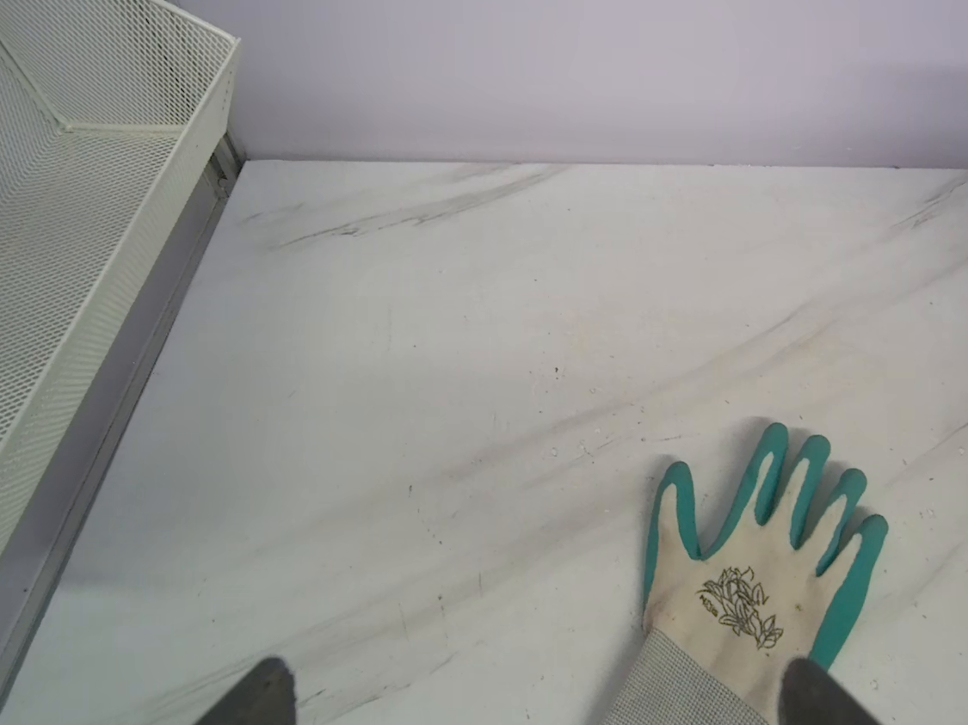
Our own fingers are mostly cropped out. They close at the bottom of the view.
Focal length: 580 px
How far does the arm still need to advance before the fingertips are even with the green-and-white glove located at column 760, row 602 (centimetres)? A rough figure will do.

17

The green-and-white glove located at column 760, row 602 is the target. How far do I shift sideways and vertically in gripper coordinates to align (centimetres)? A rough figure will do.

12 right / 17 down

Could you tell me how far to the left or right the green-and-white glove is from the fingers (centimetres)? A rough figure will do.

12 right

